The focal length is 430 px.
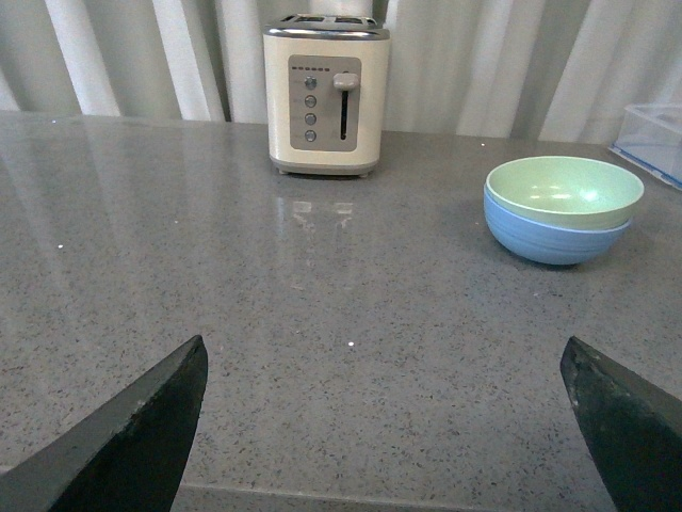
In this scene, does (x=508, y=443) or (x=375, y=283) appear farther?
(x=375, y=283)

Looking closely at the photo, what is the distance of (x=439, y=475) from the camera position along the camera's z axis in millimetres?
229

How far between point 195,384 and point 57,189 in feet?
1.861

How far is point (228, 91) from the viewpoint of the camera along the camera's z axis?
0.794 metres

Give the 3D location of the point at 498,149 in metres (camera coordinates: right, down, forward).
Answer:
(0.277, -0.197, 0.745)

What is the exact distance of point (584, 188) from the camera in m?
0.447

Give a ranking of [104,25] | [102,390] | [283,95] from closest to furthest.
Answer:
1. [102,390]
2. [283,95]
3. [104,25]

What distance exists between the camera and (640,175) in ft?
2.155

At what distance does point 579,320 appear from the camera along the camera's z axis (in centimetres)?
34.8

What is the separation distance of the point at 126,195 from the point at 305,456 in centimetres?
42.9

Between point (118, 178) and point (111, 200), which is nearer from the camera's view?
point (111, 200)

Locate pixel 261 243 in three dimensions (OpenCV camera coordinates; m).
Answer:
(-0.082, -0.019, 0.439)

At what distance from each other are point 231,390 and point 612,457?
231 mm

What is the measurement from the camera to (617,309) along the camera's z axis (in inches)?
14.29

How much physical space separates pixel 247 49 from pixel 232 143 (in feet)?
0.547

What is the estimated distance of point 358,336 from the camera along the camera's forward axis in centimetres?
32.2

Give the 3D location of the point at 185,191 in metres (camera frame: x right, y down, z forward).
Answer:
(-0.199, -0.091, 0.545)

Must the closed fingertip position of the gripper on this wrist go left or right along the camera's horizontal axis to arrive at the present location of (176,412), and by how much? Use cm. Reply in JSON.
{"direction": "left", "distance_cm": 4.1}

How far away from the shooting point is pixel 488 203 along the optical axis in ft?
1.350

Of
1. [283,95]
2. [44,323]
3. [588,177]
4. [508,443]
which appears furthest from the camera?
[283,95]

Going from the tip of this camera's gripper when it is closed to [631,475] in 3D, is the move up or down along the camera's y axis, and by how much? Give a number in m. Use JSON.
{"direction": "down", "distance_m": 0.019}

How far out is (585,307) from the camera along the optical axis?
0.363 m

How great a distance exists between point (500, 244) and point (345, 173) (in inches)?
8.81

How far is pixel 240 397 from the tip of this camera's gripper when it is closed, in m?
0.194

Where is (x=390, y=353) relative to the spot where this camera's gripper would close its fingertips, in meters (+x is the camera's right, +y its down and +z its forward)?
(0.027, 0.044, 0.206)

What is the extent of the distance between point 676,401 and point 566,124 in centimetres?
82.1

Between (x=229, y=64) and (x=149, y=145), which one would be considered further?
(x=229, y=64)
